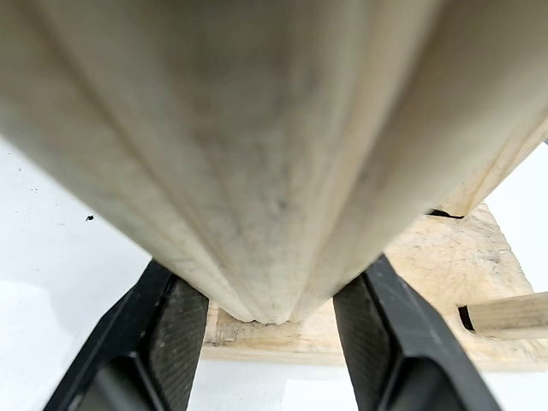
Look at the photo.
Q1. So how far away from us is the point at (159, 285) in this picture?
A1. The z-distance from the camera to the point at (159, 285) is 63 mm.

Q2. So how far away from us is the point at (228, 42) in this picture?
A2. The z-distance from the camera to the point at (228, 42) is 27 mm.

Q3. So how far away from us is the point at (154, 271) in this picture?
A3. The z-distance from the camera to the point at (154, 271) is 67 mm.

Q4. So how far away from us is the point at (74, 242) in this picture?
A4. The z-distance from the camera to the point at (74, 242) is 173 mm.

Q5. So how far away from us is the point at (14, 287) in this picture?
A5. The z-distance from the camera to the point at (14, 287) is 153 mm.

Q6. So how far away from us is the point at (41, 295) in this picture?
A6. The z-distance from the camera to the point at (41, 295) is 153 mm.

